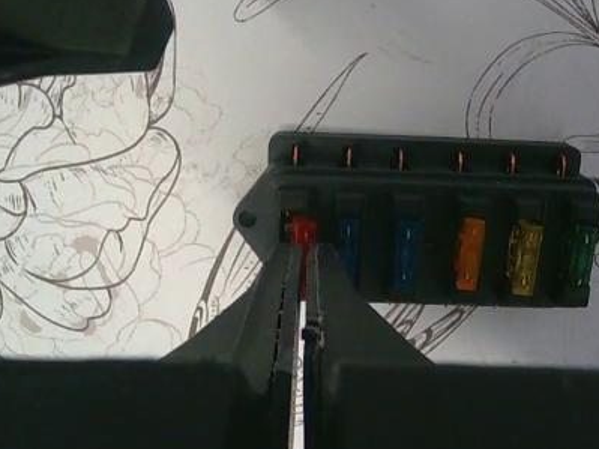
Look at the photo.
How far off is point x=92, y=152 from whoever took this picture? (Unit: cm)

18.5 centimeters

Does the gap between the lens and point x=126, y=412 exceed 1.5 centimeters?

yes

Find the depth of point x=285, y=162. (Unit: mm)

172 millimeters

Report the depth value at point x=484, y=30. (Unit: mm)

172 millimeters

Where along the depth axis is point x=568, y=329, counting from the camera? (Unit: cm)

20.0 centimeters

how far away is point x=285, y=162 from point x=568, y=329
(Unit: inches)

4.4 inches

